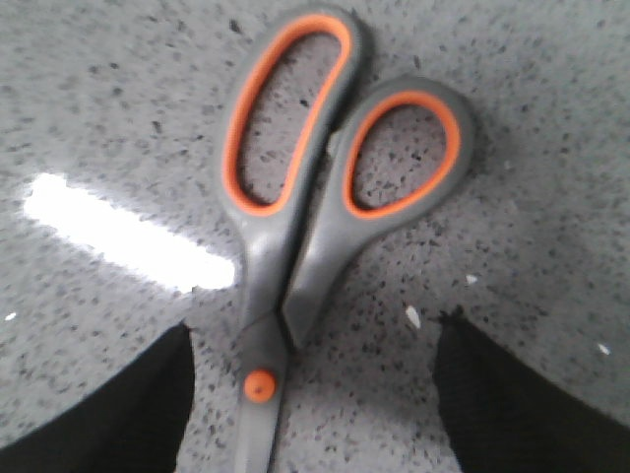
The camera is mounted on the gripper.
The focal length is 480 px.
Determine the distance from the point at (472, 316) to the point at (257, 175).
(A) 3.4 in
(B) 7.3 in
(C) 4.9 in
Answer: (A) 3.4 in
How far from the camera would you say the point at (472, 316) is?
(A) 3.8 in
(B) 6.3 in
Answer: (B) 6.3 in
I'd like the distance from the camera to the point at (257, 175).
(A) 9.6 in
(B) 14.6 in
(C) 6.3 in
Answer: (C) 6.3 in
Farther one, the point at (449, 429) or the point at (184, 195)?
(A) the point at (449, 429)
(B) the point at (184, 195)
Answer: (B) the point at (184, 195)
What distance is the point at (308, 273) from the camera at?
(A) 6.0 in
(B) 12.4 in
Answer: (A) 6.0 in
